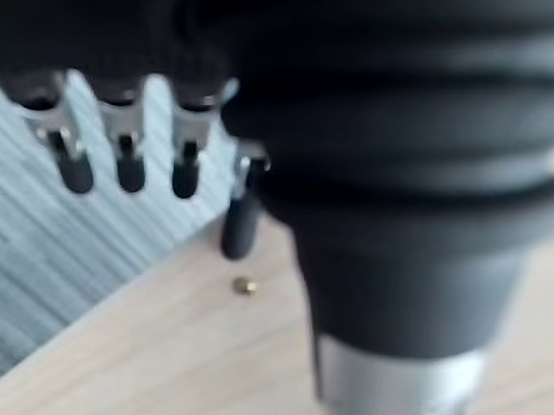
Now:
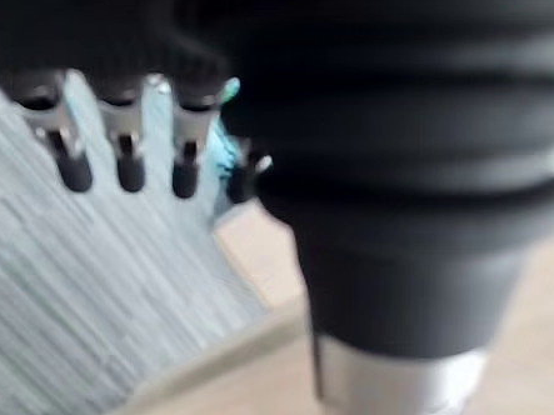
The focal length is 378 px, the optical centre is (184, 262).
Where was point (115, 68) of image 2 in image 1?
on the gripper
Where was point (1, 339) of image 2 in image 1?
[69, 268]
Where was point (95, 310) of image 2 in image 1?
[150, 243]
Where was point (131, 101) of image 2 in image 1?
on the gripper
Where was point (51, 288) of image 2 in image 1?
[107, 222]
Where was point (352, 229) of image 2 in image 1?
on the gripper
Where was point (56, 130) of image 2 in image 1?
on the gripper
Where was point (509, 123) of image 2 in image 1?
on the gripper
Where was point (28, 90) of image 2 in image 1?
on the gripper
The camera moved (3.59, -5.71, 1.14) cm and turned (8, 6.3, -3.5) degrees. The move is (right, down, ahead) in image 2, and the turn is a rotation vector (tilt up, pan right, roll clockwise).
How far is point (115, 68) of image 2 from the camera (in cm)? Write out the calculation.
Match in image 1: it moves with the camera, so can't triangulate
Estimated depth: about 6.0 cm
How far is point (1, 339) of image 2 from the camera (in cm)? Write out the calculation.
Match in image 1: (69, 268)
Lens distortion: small
Corrected for the turn = (69, 268) rotated by (-8, -6.3, 3.5) degrees = (18, 314)
Disparity in y = 314 - 339 = -25 px
Pixels from centre = 314 - 262 = 52 px
Depth = (focal length * move down - pixels from centre * move ahead) / disparity = (378 * (-5.71) - 52 * 1.14) / (-25) = (-2158.38 - 59.28) / (-25) = -2217.66 / (-25) = 88.7 cm
